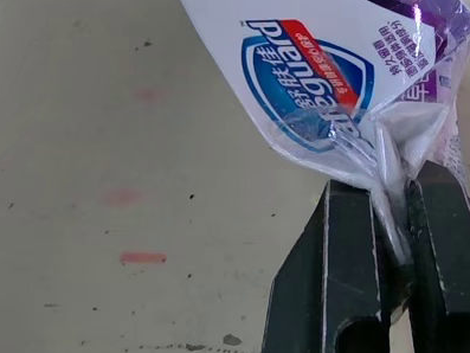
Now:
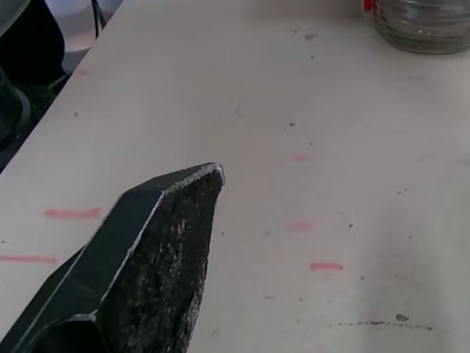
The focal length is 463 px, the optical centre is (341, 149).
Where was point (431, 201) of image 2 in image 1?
hidden
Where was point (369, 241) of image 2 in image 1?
[213, 220]
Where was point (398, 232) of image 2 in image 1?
[256, 208]
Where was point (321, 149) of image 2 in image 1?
[179, 81]
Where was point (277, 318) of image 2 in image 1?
[55, 336]
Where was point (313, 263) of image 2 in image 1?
[126, 253]
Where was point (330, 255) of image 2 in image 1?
[153, 241]
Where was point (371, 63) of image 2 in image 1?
out of view
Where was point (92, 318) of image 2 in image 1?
on the gripper
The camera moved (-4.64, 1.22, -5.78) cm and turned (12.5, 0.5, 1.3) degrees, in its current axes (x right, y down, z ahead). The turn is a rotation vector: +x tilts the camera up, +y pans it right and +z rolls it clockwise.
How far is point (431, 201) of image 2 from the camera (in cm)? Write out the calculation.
Same point in image 1: hidden, so can't triangulate
Depth by eye ~ 19.2 cm
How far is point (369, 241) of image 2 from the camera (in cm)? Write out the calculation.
Same point in image 1: (213, 220)
Lens distortion: small
With the camera's turn undone = (213, 220) rotated by (-12.5, -0.5, -1.3) degrees = (204, 332)
Shift in x = 204 - 369 = -165 px
Pixels from centre = 204 - 341 = -137 px
Depth = (focal length * move right - pixels from centre * move ahead) / shift = (463 * (-4.64) - (-137) * (-5.78)) / (-165) = (-2148.32 - 791.86) / (-165) = -2940.18 / (-165) = 17.8 cm
